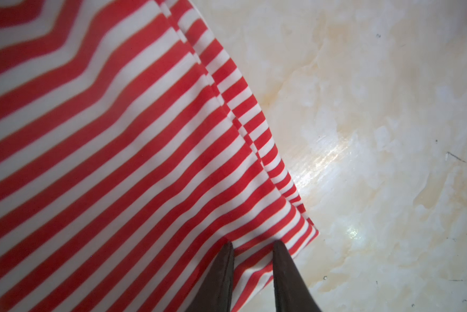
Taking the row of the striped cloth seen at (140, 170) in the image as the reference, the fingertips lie below it.
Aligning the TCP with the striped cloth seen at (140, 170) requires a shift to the left.
